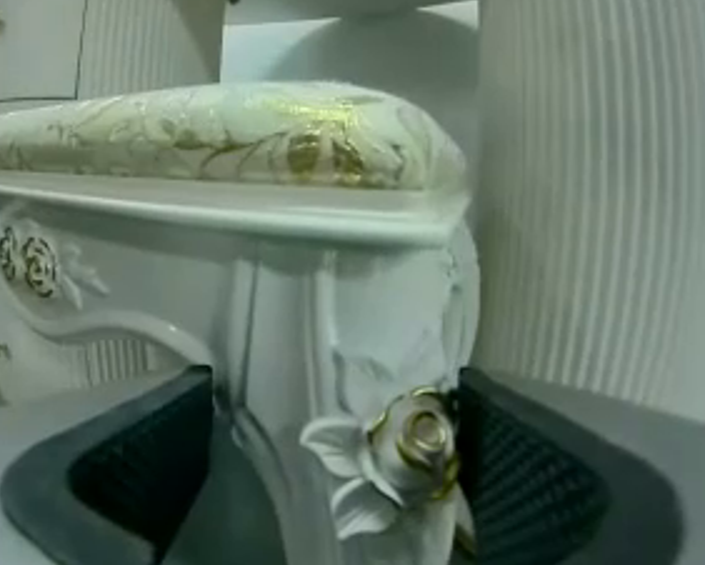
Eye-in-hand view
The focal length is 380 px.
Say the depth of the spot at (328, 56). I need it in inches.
approx. 26.4 in
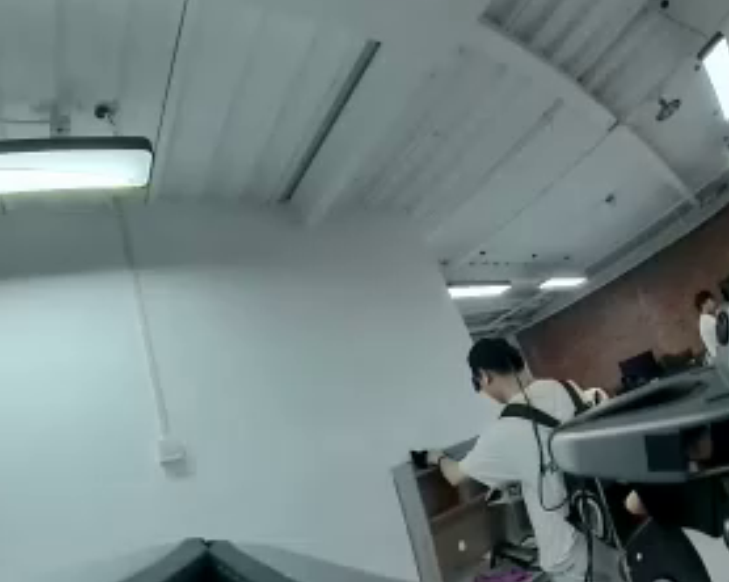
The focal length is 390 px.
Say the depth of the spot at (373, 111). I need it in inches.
approx. 71.3 in
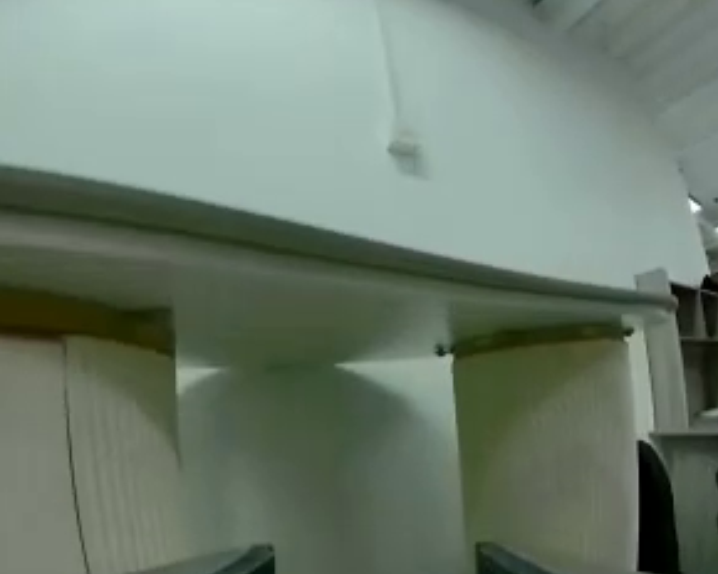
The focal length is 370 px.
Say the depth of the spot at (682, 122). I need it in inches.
approx. 96.0 in
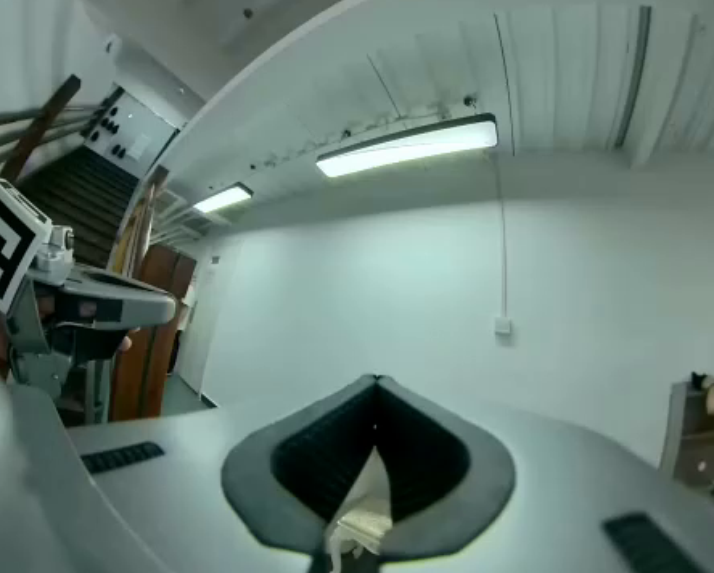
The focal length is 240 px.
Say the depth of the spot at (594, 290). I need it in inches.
approx. 39.2 in
